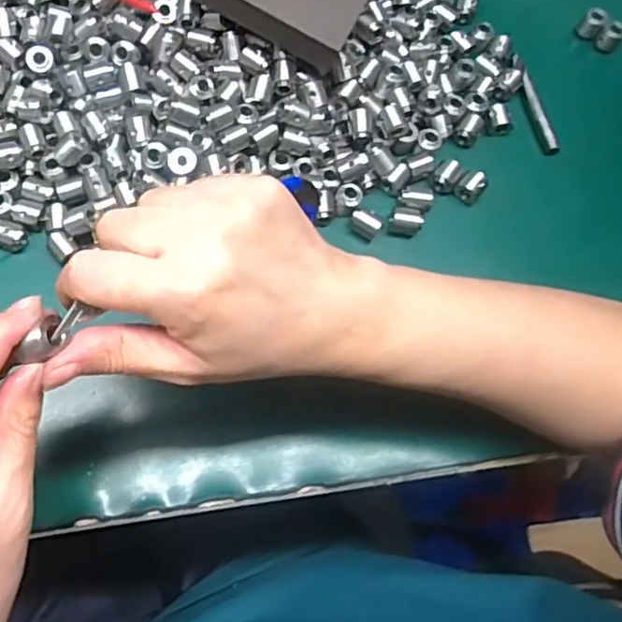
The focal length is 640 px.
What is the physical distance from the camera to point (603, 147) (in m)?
0.57

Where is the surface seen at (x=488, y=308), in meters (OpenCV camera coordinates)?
(0.076, -0.005, 0.303)

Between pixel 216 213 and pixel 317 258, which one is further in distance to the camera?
pixel 317 258

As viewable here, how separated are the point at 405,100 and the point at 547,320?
0.581ft

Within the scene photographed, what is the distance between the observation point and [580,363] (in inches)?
12.30

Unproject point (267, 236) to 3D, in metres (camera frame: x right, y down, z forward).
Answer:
(-0.018, -0.031, 0.246)

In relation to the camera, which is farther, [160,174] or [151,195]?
[160,174]

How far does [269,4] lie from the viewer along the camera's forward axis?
0.35m

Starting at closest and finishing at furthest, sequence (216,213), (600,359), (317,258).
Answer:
(216,213)
(317,258)
(600,359)

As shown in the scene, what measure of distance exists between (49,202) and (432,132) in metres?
0.25

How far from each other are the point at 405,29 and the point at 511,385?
0.851ft

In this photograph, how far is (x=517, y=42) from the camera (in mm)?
613

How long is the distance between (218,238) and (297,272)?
0.04 m

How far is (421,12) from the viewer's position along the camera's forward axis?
0.45 meters

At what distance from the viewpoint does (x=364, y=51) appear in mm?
415

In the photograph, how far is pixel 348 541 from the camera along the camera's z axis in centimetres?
60.2

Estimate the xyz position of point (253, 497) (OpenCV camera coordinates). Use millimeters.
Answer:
(-33, 92, 348)

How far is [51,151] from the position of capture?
1.190 ft

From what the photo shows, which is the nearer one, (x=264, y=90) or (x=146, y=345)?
(x=146, y=345)

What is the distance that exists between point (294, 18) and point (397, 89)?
0.296 ft

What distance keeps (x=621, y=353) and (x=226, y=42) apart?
0.28 m

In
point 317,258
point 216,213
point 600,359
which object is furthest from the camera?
point 600,359

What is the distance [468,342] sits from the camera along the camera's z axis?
298mm
